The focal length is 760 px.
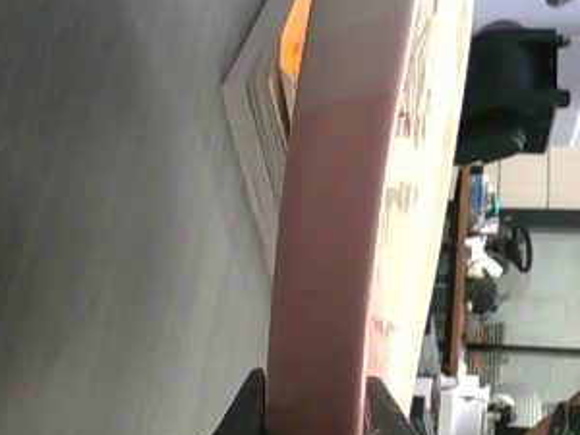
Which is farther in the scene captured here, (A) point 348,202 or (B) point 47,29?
(B) point 47,29

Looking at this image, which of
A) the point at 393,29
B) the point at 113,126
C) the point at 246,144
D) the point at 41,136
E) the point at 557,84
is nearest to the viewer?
the point at 393,29

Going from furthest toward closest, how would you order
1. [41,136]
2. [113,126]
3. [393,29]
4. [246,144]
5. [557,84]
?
[557,84] → [246,144] → [113,126] → [41,136] → [393,29]

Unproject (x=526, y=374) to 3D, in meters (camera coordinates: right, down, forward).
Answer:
(1.294, 0.853, 4.020)

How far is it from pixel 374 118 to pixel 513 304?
428.5 centimetres

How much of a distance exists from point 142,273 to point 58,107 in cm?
6.9

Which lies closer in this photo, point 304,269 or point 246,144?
point 304,269

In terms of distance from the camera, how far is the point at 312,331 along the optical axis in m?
0.10

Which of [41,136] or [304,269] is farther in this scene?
[41,136]

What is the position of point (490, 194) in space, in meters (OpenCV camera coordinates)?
(0.933, -0.106, 3.518)

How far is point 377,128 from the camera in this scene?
0.305ft

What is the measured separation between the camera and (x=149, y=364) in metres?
0.26

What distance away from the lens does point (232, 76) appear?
334 mm

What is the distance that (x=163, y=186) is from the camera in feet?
0.90

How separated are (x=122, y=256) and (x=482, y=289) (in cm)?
352.6

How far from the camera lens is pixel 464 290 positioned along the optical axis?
314.5 centimetres

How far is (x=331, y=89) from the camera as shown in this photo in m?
0.09

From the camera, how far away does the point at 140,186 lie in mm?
257

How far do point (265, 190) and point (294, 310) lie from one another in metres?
0.27

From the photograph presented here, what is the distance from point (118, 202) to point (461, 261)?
2892mm

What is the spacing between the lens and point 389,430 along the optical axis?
0.350 ft

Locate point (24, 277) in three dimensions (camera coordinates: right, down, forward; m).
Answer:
(-0.067, 0.015, 0.195)

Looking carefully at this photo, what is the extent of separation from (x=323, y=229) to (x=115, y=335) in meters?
0.16
